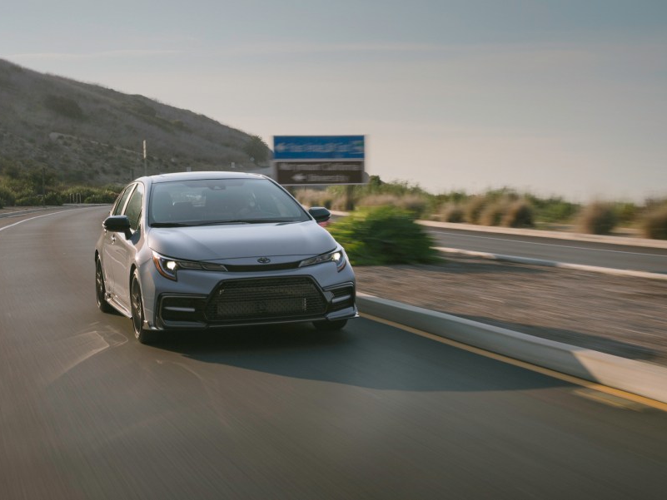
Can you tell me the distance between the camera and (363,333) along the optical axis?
9308 millimetres

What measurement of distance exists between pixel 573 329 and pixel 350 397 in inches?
124

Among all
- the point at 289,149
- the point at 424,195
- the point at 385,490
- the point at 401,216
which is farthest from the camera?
the point at 424,195

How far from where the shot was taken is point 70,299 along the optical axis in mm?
12285

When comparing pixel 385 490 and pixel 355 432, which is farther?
pixel 355 432

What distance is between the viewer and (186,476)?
4.85m

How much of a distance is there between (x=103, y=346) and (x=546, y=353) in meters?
4.03

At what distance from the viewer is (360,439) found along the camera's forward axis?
5.51 meters

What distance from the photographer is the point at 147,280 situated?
327 inches

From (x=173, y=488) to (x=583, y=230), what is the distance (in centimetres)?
2467

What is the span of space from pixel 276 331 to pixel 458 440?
411 centimetres

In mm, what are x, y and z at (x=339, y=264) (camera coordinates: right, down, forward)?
(54, 132, 8673)

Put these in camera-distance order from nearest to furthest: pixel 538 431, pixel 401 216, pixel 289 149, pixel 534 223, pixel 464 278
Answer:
1. pixel 538 431
2. pixel 464 278
3. pixel 401 216
4. pixel 289 149
5. pixel 534 223

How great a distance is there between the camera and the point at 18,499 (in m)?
4.52

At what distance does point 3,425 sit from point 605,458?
3691 mm

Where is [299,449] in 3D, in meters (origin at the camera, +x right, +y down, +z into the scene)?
(-0.19, 1.14, 5.32)

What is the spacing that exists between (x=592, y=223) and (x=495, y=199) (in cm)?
751

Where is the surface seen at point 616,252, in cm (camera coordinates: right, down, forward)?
(648, 6, 2141)

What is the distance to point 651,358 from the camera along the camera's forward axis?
735 centimetres

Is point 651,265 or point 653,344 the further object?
point 651,265

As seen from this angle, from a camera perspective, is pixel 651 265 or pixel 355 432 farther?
pixel 651 265

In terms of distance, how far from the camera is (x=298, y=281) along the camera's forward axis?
27.0ft

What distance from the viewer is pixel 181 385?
23.0ft
